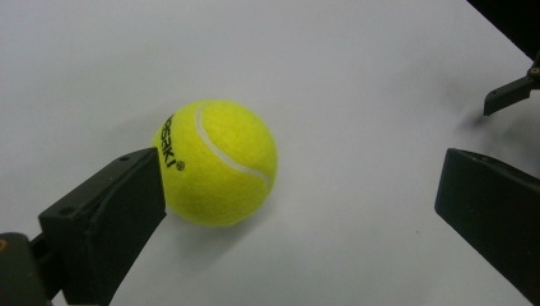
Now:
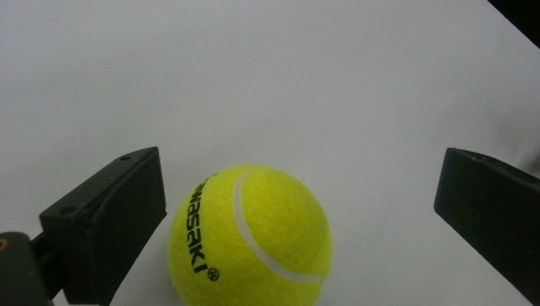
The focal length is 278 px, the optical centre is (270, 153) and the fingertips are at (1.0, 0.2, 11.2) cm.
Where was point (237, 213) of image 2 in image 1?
[198, 127]
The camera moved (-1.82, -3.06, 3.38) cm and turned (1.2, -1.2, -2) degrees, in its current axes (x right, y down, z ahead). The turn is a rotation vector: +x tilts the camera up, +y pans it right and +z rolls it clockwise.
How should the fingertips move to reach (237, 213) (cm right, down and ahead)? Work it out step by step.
Same point in image 1: (198, 127)
Lens distortion: small
Without the rotation = (198, 127) rotated by (-1.2, 1.2, 2) degrees = (205, 131)
Disparity in y = 131 - 213 = -82 px
Pixels from centre = 131 - 153 = -22 px
Depth = (focal length * move down - pixels from centre * move ahead) / disparity = (278 * (-3.06) - (-22) * 3.38) / (-82) = (-850.68 - (-74.36)) / (-82) = -776.32 / (-82) = 9.5 cm
Right of the camera = (x - centre x) * depth / focal length = (237 - 270) * 9.5 / 278 = -1.1 cm
Down from the camera = (y - centre y) * depth / focal length = (213 - 153) * 9.5 / 278 = 2.1 cm
From the fingertips = (right, down, depth) - fingertips = (-1.1, 2.1, 9.5) - (1.0, 0.2, 11.2) = (-2.1, 1.9, -1.7) cm
Would closing now pinch that exact spot? maybe
